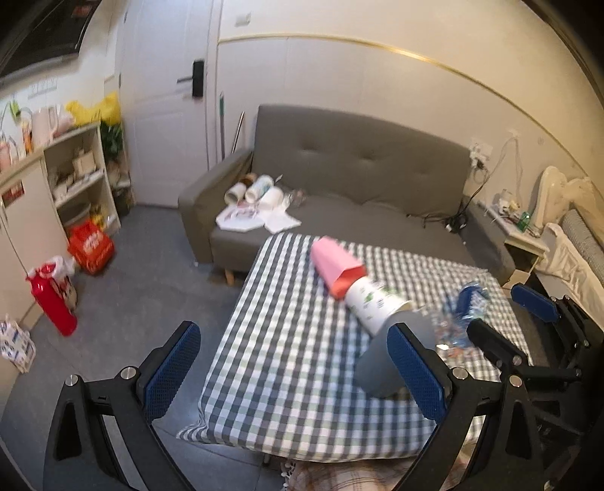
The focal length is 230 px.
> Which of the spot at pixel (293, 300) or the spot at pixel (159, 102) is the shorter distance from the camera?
The spot at pixel (293, 300)
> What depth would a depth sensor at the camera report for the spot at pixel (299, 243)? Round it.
46 centimetres
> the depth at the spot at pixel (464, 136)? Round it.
88 centimetres
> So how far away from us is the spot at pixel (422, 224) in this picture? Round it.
100 centimetres
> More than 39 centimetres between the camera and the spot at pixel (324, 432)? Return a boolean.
False
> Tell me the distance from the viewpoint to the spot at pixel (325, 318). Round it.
33 centimetres
